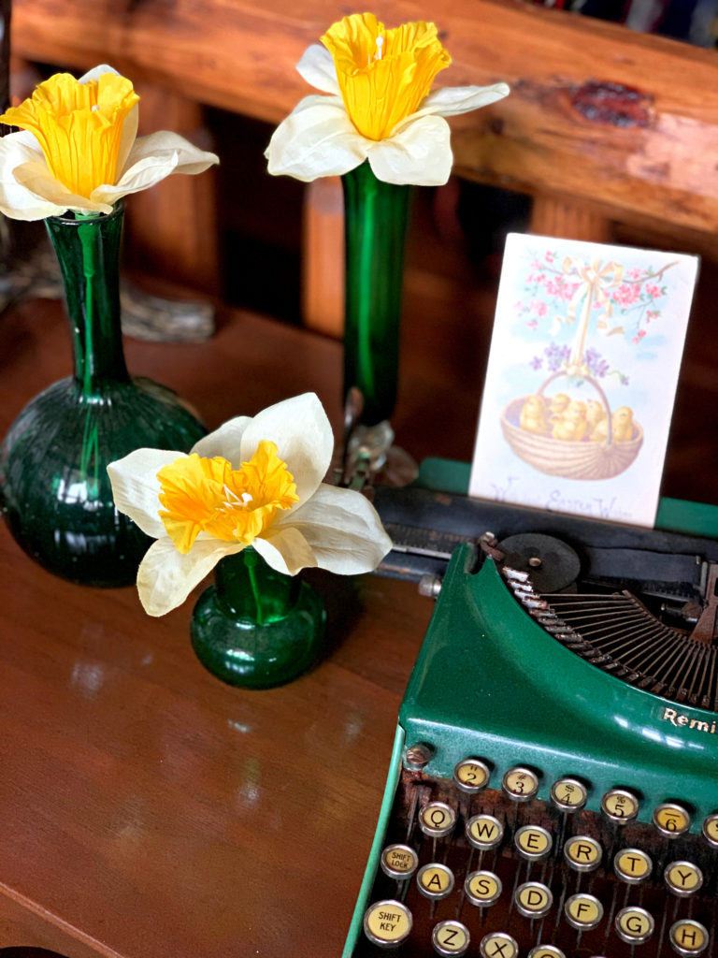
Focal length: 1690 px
Query: The yellow and white daffodil seen at (245, 504) or the green glass vase seen at (372, 287), farther from camera?
Result: green glass vase
Query: What's the z-distance of the card with chicks illustration seen at (581, 376) from the camera? [cm] Just the number.
Result: 83.3
Query: Which is closer: pixel (173, 573), pixel (11, 593)?
Result: pixel (173, 573)
Query: Could you estimate how far pixel (576, 377) is from the camera? [cm] Just the number.
Result: 83.4
Query: how far away is pixel (423, 568) from the camera in this shot
[cm] Just the number.
Result: 83.9
Query: Estimate how far pixel (11, 593) lies from the yellow and white daffodil seen at (245, 504) in the physical scene. [cm] Just the number.
Result: 20.4
